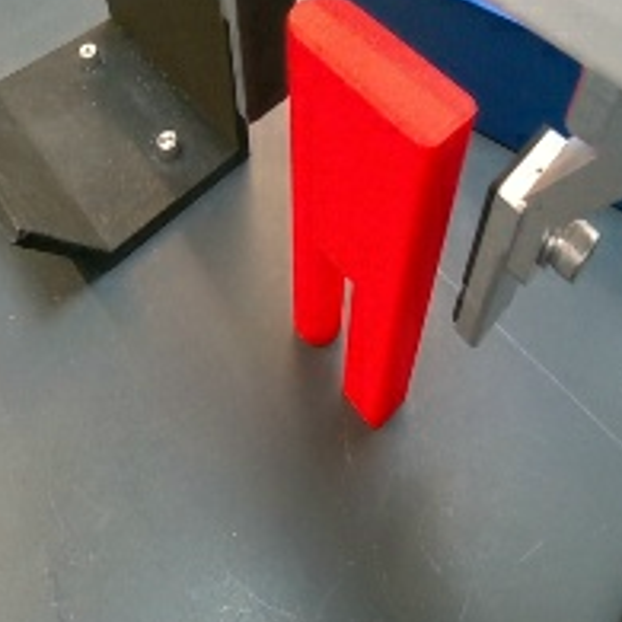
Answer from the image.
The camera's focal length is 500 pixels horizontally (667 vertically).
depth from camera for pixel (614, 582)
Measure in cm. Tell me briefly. Around 16.2 centimeters.
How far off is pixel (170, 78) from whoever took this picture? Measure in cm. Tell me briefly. Maybe 26.4 centimeters.
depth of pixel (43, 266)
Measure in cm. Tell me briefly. 21.9 centimeters from the camera.
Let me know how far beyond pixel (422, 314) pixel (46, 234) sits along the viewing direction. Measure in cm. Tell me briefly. Estimated 3.7 centimeters.
